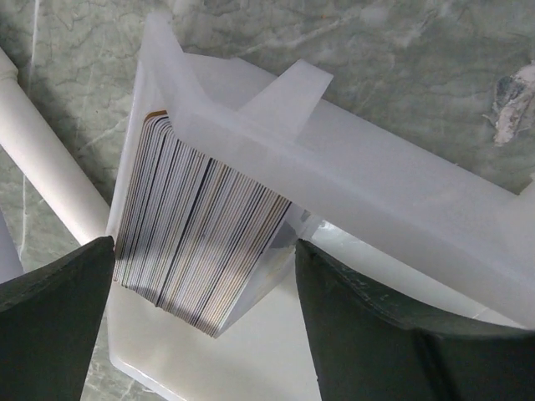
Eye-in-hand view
from the fingertips, is the white pipe located at (x=1, y=104) under 60 millimeters away
True or false?
false
